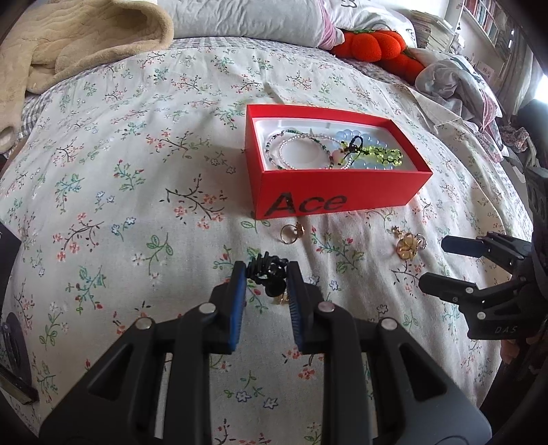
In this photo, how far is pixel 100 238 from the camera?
134mm

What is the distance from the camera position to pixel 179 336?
6.0 centimetres

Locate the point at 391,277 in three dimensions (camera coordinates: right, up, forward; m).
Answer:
(0.112, -0.054, 0.155)

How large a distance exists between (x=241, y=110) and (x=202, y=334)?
0.267 metres

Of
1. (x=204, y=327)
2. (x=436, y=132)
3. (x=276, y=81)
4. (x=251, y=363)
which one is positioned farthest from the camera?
(x=436, y=132)

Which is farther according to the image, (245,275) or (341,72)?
(341,72)

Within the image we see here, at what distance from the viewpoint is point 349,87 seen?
38.7 cm

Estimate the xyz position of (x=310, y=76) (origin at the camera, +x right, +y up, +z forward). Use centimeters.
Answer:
(9.7, 29.5, 36.8)

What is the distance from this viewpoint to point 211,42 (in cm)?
38.2

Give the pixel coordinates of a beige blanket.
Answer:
[69, 45]

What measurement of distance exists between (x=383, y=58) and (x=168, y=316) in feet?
3.195

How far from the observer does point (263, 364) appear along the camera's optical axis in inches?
4.34

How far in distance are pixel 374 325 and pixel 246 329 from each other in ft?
0.279

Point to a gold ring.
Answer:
[291,233]

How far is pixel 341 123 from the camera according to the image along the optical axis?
202 millimetres

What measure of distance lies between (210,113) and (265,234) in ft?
0.597

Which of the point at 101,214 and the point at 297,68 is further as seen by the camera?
the point at 297,68

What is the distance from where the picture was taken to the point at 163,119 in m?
0.232

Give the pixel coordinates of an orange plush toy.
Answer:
(373, 46)

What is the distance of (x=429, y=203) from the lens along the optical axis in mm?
224
